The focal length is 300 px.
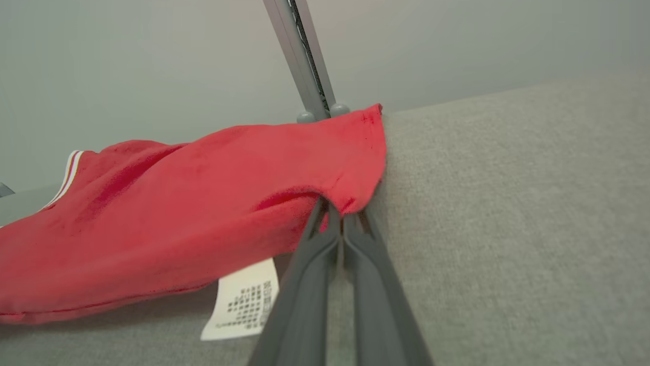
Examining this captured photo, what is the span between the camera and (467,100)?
11.03 inches

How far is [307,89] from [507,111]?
16.00 inches

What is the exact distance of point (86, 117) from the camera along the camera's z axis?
0.67 meters

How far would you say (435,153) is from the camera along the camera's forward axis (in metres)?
0.22

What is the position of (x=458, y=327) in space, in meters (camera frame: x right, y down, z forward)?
(0.058, 0.063, 0.125)

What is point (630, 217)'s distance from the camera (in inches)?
5.38

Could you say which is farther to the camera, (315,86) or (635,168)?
(315,86)

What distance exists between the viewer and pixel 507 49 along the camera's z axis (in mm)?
477

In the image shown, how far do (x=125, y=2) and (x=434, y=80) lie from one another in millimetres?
555

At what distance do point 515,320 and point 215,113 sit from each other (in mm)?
628

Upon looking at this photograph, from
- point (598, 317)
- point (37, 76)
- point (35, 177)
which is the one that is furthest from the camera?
point (35, 177)

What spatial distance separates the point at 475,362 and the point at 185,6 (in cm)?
60.7

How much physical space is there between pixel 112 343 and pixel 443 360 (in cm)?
17.6

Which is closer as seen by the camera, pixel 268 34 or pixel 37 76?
pixel 268 34

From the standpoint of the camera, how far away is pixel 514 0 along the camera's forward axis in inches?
16.93

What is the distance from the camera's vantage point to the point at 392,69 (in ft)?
1.75

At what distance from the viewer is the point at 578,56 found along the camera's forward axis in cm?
46.2

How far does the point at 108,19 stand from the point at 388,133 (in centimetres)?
56.5

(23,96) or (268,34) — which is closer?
(268,34)

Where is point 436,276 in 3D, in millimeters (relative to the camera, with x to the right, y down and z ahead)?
(56, 46, 145)

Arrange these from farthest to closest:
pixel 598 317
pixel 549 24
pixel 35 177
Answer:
pixel 35 177, pixel 549 24, pixel 598 317

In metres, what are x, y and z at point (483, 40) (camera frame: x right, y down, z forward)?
(0.268, -0.241, 0.476)

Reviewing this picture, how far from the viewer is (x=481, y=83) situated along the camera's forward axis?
525 millimetres
